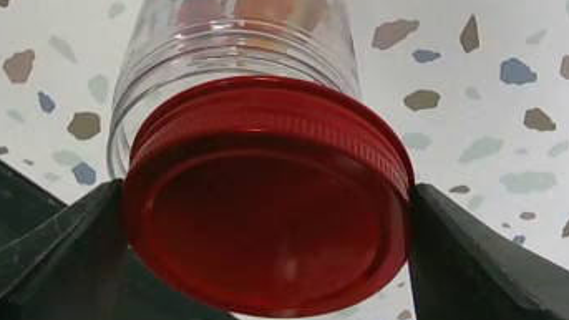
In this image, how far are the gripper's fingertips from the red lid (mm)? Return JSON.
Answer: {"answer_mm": 9}
